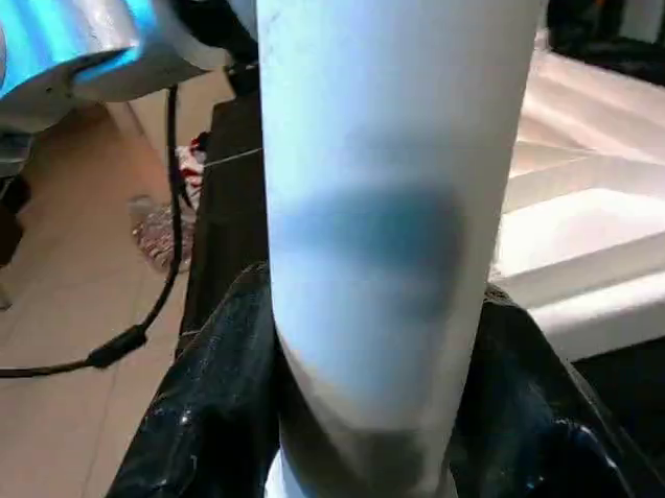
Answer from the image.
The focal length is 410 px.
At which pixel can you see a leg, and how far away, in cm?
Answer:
(391, 230), 5.8 centimeters
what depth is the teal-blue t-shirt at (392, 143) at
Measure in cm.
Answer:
No teal-blue t-shirt visible
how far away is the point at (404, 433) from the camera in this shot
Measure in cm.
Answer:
7.7
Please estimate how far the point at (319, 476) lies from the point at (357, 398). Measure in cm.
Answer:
2.6
